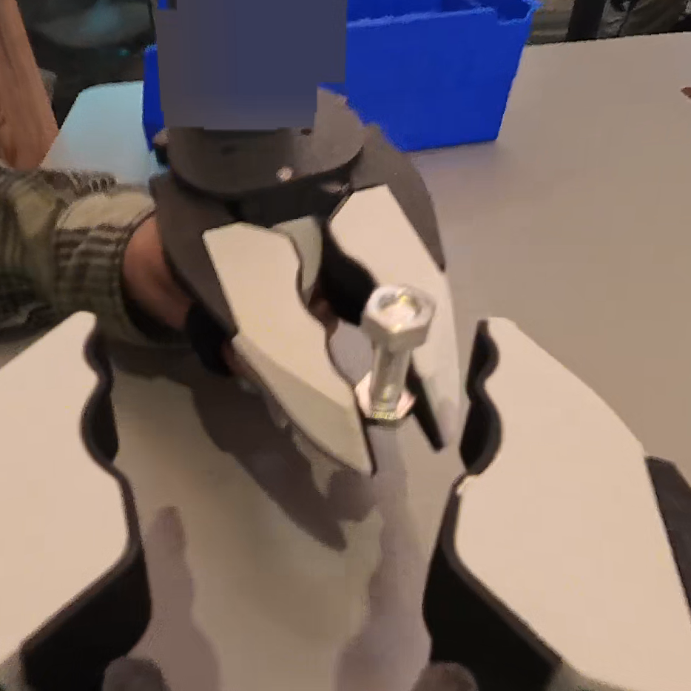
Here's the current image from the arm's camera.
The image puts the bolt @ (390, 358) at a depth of 156 mm.
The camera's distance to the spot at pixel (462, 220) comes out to 425 mm.
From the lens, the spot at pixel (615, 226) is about 416 mm away.
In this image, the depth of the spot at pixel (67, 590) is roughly 64 mm.
